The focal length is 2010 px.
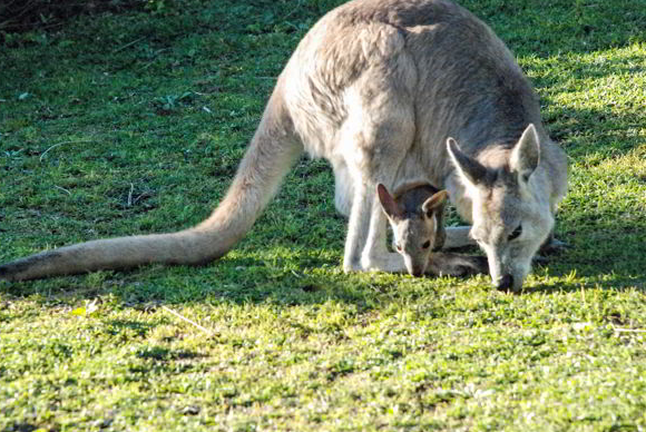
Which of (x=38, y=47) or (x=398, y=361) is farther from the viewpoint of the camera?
(x=38, y=47)

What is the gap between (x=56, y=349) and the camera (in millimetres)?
7808

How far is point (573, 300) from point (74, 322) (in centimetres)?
209

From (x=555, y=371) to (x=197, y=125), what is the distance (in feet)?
23.5

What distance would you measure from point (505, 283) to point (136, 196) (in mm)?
3766

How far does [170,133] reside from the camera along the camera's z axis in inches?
540

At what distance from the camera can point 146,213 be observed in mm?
11372

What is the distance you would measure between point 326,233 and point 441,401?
398cm

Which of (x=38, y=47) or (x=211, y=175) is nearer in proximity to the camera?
(x=211, y=175)

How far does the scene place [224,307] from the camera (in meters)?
8.76

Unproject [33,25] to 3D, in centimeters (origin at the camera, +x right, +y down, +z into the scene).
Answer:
(-262, -173, 1823)

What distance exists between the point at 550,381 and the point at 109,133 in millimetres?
7549

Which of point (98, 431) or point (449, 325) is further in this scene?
point (449, 325)

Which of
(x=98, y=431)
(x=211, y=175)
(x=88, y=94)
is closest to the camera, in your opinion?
(x=98, y=431)

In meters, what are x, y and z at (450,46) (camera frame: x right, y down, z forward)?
(0.61, -0.81, 9.56)

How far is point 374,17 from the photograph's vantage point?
9809 millimetres

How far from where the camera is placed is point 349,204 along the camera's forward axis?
10.0 metres

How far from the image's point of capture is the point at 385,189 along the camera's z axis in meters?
9.20

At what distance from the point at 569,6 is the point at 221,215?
6190mm

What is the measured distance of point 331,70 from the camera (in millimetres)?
9731

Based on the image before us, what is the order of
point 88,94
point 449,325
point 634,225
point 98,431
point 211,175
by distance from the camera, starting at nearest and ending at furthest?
1. point 98,431
2. point 449,325
3. point 634,225
4. point 211,175
5. point 88,94

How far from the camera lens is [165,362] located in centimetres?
767

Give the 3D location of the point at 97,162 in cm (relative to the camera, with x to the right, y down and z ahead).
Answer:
(-145, -35, 1288)
